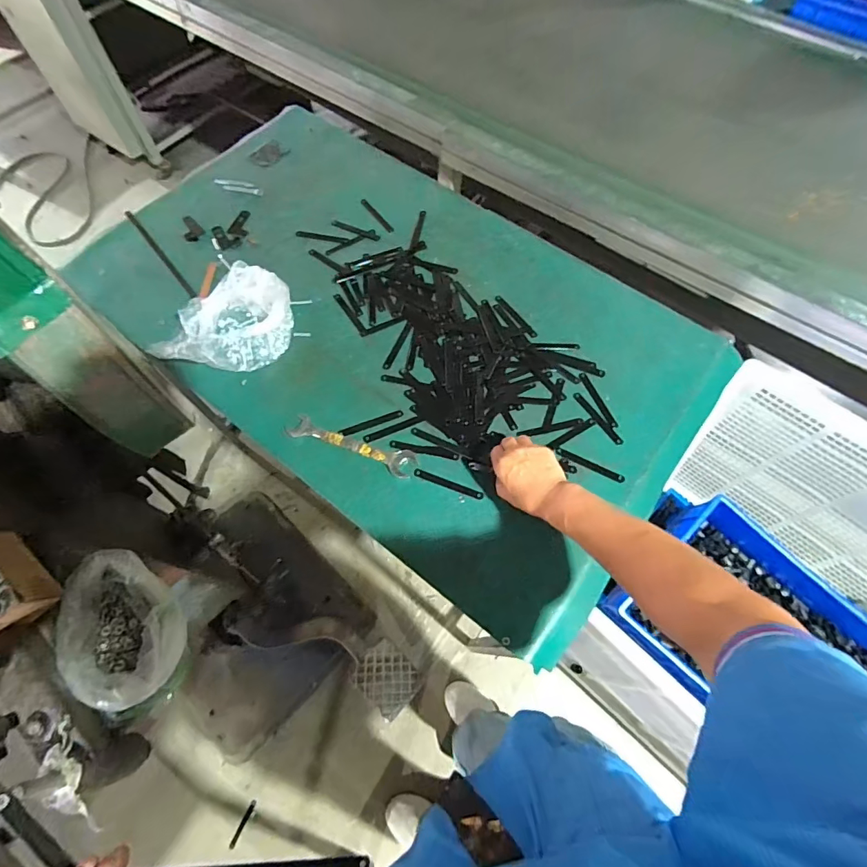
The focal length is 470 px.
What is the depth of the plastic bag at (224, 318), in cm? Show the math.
Opposite edges: (149, 346), (289, 346)
Physical size ≈ 21.8 cm
Apparent size = 289 - 149 = 140 px
Distance = focal length × physical size / apparent size = 470 × 21.8 / 140 = 73.2 cm
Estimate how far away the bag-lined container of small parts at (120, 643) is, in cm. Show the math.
Opposite edges: (112, 549), (113, 717)
Physical size ≈ 17.9 cm
Apparent size = √((113 - 112)² + (717 - 549)²) = 168 px
Distance = focal length × physical size / apparent size = 470 × 17.9 / 168 = 50.1 cm
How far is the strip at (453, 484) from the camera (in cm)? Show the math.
Opposite edges: (414, 472), (483, 497)
Physical size ≈ 10.3 cm
Apparent size = √((483 - 414)² + (497 - 472)²) = 73 px
Distance = focal length × physical size / apparent size = 470 × 10.3 / 73 = 66.3 cm
